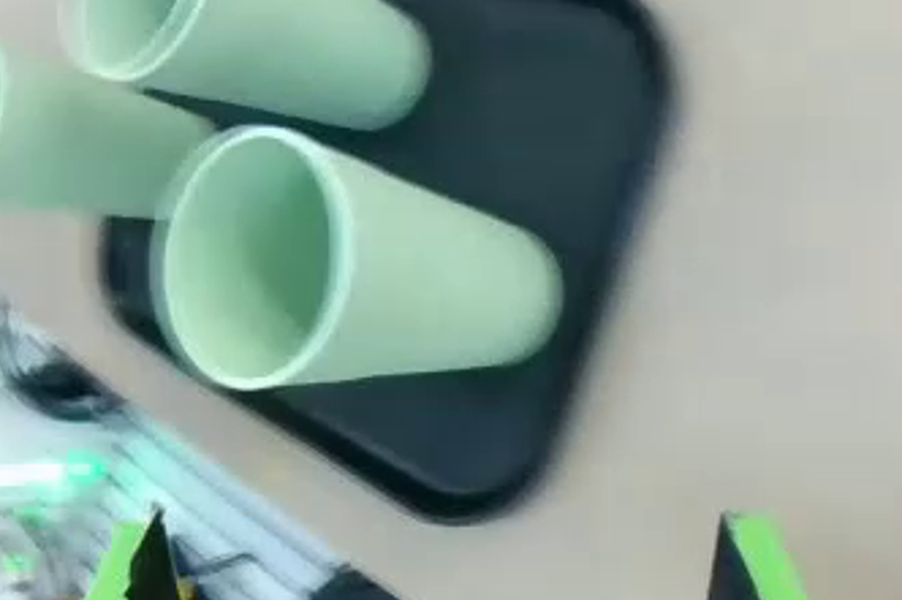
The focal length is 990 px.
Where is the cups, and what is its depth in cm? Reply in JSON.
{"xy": [349, 278], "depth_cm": 29.9}
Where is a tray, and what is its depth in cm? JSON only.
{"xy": [593, 58], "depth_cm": 43.5}
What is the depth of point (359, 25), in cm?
44.6
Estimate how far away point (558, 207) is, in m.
0.440
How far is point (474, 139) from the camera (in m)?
0.469
